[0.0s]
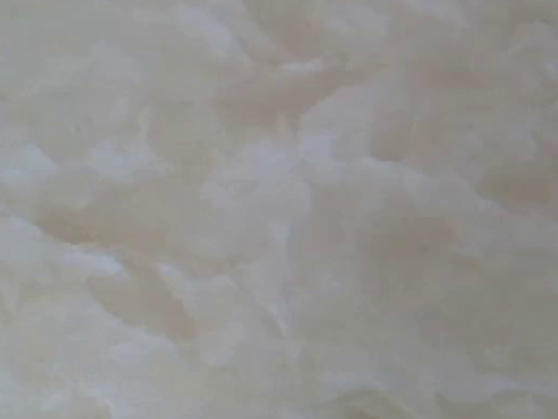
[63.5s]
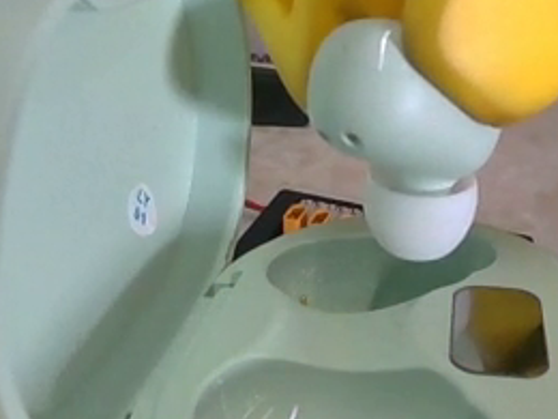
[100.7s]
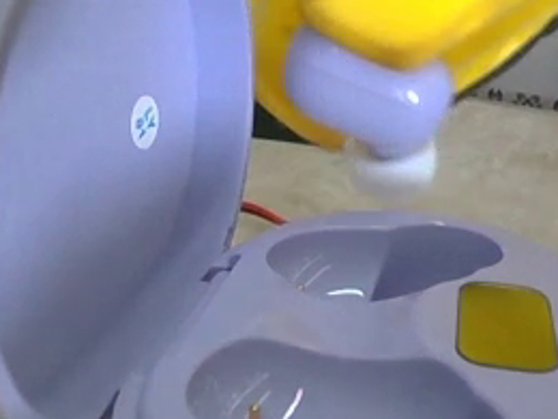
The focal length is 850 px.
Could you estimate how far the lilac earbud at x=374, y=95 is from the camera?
It's about 9.7 centimeters away.
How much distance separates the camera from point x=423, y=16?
Roughly 9.4 centimeters from the viewpoint.
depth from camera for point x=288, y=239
The depth is 9.2 centimeters.
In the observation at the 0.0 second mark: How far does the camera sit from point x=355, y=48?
That's 27.1 centimeters.
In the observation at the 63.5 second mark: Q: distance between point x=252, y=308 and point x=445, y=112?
~2.6 centimeters
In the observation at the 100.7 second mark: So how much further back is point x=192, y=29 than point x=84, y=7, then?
About 2.1 centimeters further away.
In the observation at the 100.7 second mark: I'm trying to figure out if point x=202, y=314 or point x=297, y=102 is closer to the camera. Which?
Point x=202, y=314, it seems.
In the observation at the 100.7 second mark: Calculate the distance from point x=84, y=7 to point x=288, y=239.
Roughly 3.3 centimeters in a straight line.
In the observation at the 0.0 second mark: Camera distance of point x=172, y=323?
23.0 centimeters, roughly.
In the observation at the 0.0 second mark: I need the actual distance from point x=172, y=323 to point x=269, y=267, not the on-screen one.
The distance is about 3.0 centimeters.
